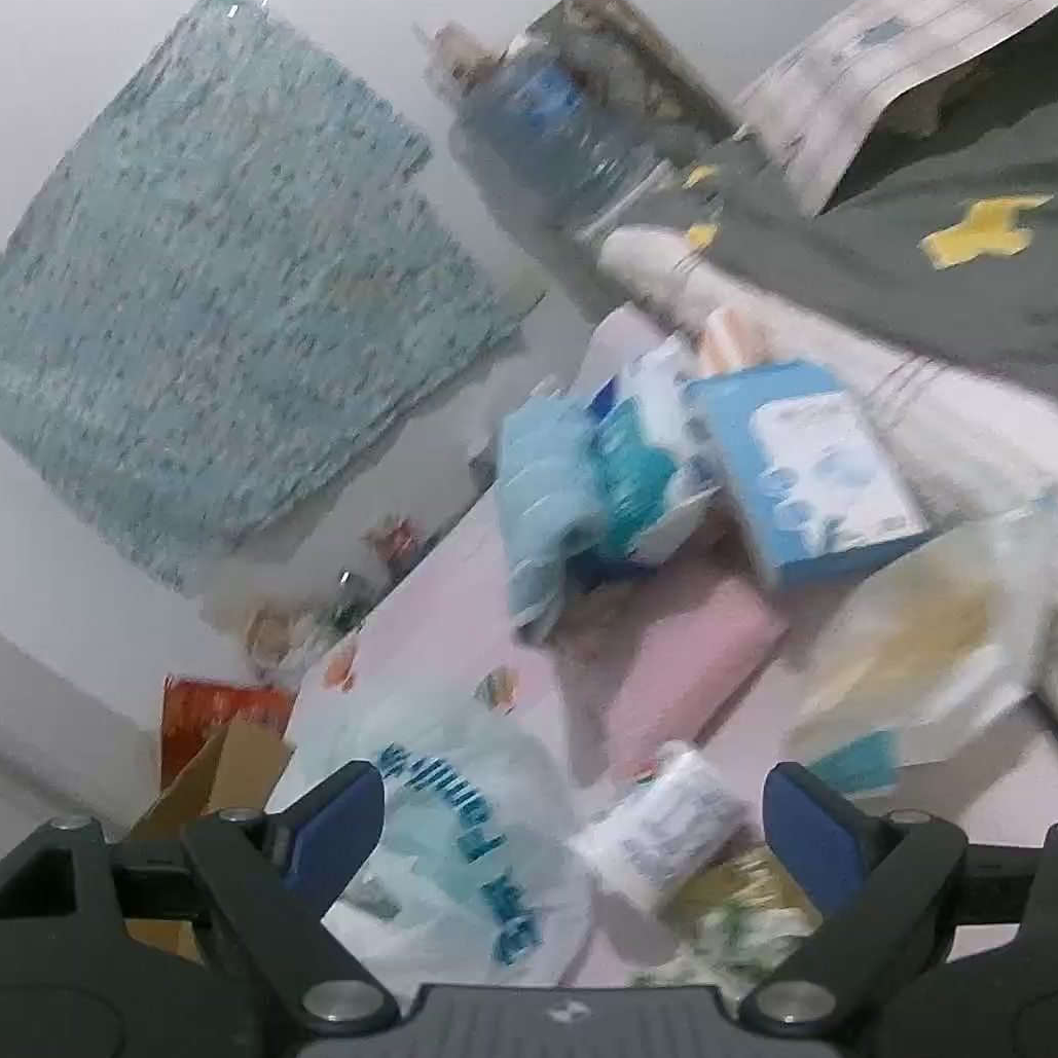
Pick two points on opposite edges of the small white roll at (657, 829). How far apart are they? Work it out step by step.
Real span: about 3.8 cm
Opposite edges: (625, 797), (700, 872)
Span in pixels = sqrt((700 - 625)^2 + (872 - 797)^2) = 106 px
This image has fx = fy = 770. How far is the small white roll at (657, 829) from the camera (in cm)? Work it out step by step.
Depth = focal length * real span / span in pixels = 770 * 3.8 / 106 = 27.6 cm
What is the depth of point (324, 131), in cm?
138.0
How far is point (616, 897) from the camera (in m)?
0.30
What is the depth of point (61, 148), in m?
1.24
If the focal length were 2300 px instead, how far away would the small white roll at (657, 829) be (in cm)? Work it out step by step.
Depth = focal length * real span / span in pixels = 2300 * 3.8 / 106 = 82.5 cm
